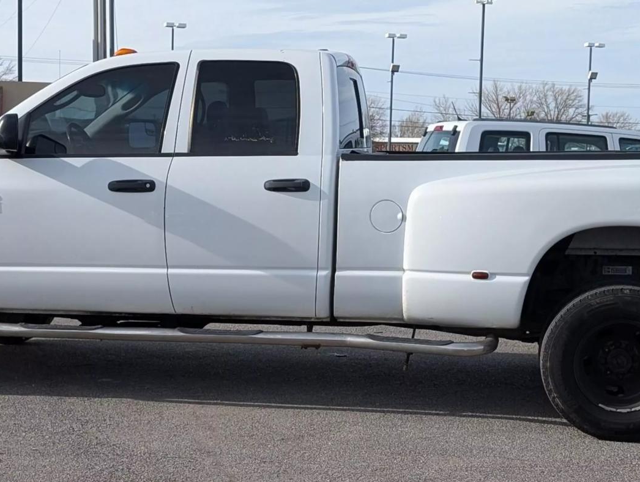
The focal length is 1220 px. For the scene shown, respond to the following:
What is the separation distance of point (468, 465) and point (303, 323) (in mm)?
1573

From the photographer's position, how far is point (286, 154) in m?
7.12

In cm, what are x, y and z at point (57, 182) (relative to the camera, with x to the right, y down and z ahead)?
(-156, -35, 723)

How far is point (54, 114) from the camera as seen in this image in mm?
7404

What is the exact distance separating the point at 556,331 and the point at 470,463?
1.00m

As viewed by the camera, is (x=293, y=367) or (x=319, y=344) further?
(x=293, y=367)

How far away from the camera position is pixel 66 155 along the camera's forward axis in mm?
7286

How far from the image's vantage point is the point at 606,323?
6.68m

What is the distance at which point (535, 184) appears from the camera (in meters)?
6.73

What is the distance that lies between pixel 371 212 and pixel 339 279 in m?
0.43

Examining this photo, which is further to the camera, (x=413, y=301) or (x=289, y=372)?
(x=289, y=372)

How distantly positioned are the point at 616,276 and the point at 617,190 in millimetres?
654

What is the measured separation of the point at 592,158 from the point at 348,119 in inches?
61.9

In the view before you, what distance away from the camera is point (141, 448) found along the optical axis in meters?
6.30

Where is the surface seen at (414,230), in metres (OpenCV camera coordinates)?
(0.53, -0.06, 6.88)

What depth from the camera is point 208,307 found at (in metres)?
7.20

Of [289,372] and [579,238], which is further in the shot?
[289,372]

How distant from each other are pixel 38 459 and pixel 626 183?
11.2ft

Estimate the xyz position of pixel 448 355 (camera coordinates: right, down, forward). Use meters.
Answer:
(0.77, 0.69, 7.41)

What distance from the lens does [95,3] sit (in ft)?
95.3

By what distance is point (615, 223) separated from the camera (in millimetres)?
6629
